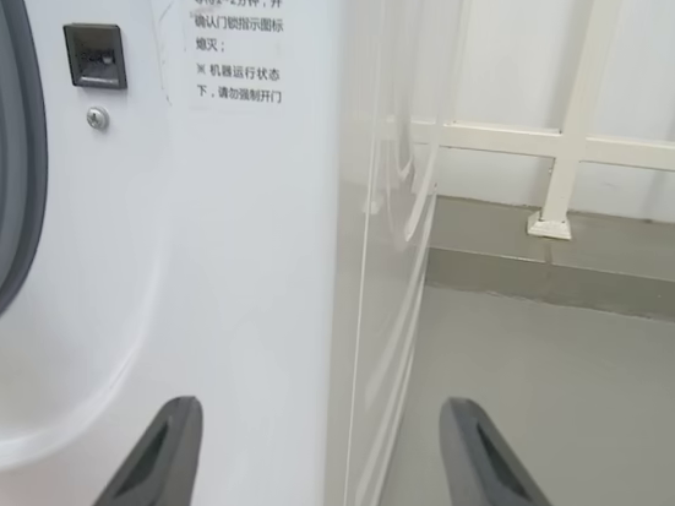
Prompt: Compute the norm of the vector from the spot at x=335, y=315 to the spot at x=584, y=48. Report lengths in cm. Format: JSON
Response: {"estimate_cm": 93.5}

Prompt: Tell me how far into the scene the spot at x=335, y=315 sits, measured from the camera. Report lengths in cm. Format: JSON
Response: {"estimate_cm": 24.2}

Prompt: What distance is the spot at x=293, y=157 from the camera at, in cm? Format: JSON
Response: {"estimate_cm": 21.5}

